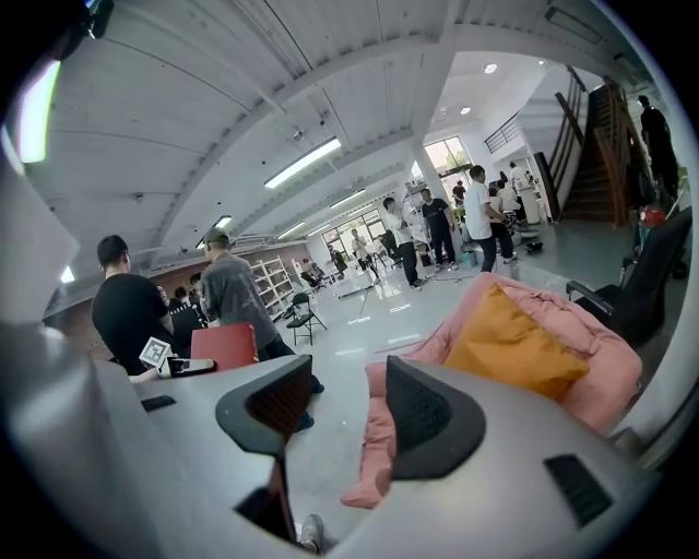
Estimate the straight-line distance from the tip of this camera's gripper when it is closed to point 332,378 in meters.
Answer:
1.837

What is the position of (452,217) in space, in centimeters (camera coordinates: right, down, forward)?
(211.2, -120.2, 289.9)

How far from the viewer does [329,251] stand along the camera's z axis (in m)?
4.766

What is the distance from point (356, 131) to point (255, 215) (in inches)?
115.41

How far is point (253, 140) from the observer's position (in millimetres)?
1527

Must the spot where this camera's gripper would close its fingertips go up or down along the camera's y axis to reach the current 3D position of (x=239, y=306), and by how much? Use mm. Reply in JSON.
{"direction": "down", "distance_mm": 136}

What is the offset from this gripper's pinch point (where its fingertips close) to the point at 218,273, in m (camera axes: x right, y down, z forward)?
(-0.801, -0.077, 0.776)

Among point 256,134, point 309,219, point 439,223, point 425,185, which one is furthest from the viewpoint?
point 309,219

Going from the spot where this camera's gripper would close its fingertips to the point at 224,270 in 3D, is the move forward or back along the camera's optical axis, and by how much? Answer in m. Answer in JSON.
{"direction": "forward", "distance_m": 0.804}

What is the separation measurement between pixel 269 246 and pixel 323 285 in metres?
2.130

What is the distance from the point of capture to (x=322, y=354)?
215.5 centimetres

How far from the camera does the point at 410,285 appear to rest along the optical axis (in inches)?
124.05

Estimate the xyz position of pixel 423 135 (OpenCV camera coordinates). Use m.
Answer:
(1.417, -2.666, 2.382)

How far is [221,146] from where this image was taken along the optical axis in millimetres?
1255

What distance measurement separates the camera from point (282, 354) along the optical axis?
1.227m

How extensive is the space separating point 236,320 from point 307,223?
4.285m

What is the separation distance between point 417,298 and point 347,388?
177.3 cm

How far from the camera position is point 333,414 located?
114.7cm

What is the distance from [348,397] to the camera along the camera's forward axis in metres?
1.278

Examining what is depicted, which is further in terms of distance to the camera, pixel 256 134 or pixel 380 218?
pixel 380 218

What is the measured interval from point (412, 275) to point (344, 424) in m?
2.586

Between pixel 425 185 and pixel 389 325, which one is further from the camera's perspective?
pixel 425 185

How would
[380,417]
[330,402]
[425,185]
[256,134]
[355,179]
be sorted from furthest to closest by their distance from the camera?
[355,179], [425,185], [256,134], [330,402], [380,417]

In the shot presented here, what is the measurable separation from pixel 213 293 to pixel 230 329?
2.336 feet

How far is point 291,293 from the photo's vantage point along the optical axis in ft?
16.757

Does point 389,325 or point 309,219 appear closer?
point 389,325

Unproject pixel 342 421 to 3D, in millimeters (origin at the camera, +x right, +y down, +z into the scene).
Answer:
(-43, 1134, 1048)
